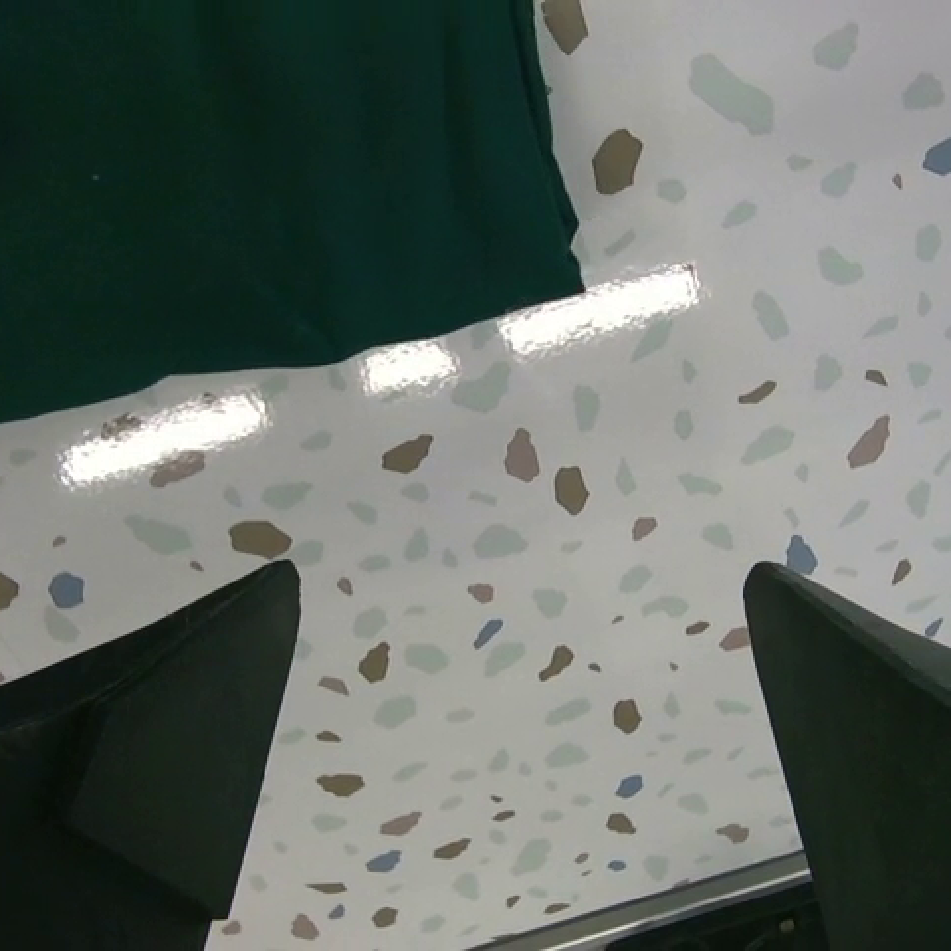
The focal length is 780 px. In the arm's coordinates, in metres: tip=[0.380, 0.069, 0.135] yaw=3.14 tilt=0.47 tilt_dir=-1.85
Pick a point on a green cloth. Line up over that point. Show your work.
Green cloth: at (137, 193)
Spot straight below the gripper: (474, 387)
Error right in the picture: about -0.093 m
Error up in the picture: about 0.063 m
Picture right, in the arm's axes = (cos(yaw), sin(yaw)) = (cos(3.14), sin(3.14)) = (-1.000, 0.002)
Picture up, in the arm's axes = (-sin(yaw), cos(yaw)) = (-0.002, -1.000)
Move = error right * picture right + error up * picture up = -0.093 * (-1.000, 0.002) + 0.063 * (-0.002, -1.000) = (0.093, -0.063) m
Target = tip + move = (0.380, 0.069) + (0.093, -0.063) = (0.473, 0.006) m
Distance to move = sqrt(0.093^2 + (-0.063)^2) = 0.112 m
Lined up already (within 0.02 m)? 0.112 >= 0.02, so no
